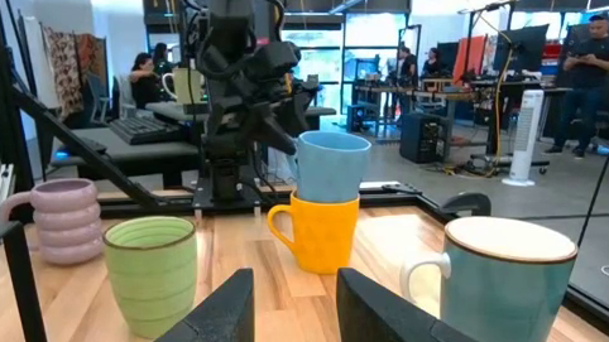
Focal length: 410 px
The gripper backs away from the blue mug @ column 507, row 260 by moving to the left.
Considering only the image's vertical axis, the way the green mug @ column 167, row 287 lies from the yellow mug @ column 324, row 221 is down.
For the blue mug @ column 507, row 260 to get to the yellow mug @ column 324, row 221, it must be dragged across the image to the left.
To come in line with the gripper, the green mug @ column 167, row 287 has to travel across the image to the right.
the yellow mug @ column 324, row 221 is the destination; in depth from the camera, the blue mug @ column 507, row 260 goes farther
